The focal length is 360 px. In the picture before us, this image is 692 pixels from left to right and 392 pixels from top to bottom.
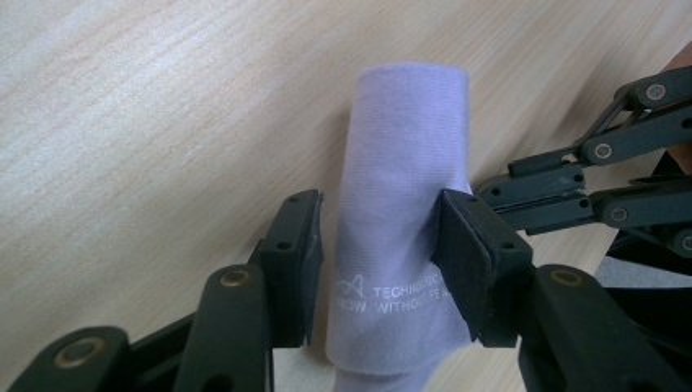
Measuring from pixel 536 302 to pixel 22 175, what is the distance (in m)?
0.12

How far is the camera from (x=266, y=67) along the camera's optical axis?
0.359 ft

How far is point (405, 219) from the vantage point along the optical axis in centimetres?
8.5

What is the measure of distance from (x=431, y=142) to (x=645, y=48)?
233 mm

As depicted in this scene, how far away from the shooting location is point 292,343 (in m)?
0.07

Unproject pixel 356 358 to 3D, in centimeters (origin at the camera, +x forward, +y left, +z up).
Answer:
(8.7, -0.3, -4.0)

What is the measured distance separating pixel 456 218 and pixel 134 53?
9.2 cm

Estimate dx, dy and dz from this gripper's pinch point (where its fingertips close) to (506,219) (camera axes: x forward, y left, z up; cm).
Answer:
(2.2, -5.2, -0.2)

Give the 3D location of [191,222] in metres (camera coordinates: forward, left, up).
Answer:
(0.101, 0.044, -0.008)

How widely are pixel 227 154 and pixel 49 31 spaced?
0.05 m

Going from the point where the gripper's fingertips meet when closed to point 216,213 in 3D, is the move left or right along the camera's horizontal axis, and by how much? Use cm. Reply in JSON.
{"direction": "left", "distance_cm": 4.8}

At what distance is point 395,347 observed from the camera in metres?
0.09

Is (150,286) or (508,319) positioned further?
(150,286)

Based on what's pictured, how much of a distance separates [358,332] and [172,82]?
8.3 cm

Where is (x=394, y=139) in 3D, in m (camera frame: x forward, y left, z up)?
(0.080, -0.011, 0.013)

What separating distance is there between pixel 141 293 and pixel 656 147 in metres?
0.17

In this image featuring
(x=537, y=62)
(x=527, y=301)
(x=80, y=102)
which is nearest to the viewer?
(x=527, y=301)

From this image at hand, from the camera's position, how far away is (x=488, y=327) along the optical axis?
0.07 meters

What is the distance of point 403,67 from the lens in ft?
0.26

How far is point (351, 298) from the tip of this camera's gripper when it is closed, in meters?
0.03

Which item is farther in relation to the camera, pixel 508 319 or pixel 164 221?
pixel 164 221

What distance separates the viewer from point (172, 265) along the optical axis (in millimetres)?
100

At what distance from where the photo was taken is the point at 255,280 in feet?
0.21

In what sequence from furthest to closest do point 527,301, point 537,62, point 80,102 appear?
point 537,62 > point 80,102 > point 527,301

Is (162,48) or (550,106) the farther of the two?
(550,106)

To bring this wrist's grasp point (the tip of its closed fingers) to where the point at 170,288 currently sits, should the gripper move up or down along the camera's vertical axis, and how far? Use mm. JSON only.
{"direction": "down", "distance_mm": 19}

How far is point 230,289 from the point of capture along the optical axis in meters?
0.06
